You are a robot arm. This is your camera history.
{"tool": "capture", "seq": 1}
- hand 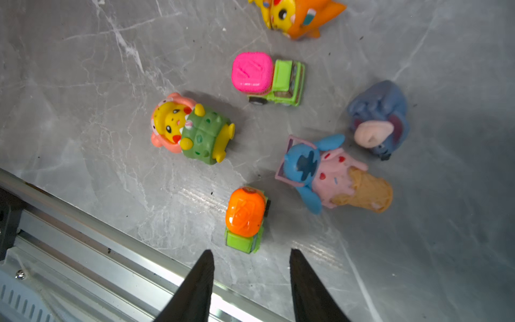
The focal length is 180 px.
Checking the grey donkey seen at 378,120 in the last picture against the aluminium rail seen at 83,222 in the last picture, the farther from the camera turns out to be the aluminium rail.
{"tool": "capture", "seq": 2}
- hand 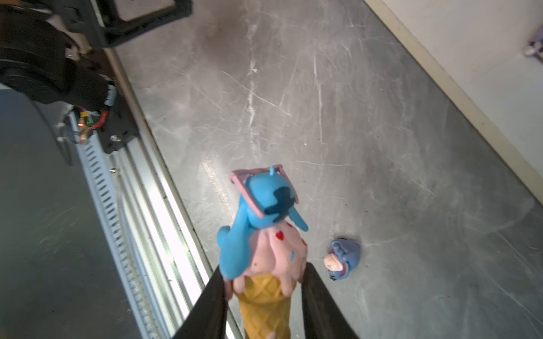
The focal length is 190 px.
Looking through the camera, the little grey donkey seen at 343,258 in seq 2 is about twenty-two centimetres away.
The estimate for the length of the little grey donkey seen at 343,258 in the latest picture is five centimetres.
